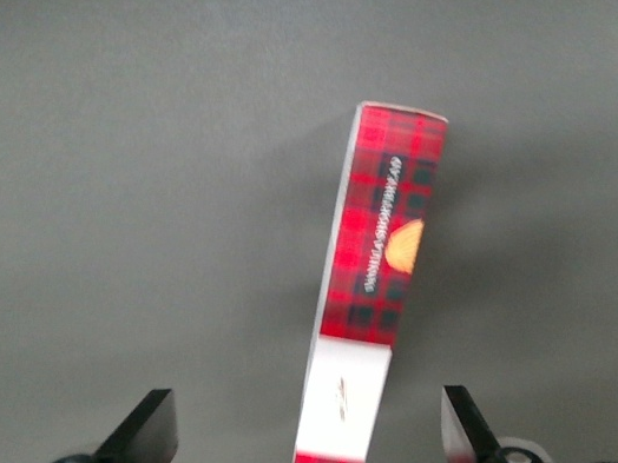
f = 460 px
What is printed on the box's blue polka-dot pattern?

The box's pattern is actually a red and dark plaid, with pale lettering and a golden-yellow shape printed on it.

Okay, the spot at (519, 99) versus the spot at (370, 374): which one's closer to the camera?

spot at (370, 374)

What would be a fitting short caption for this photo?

Red plaid box on grey surface

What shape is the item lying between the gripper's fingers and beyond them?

It is a long, narrow rectangular box.

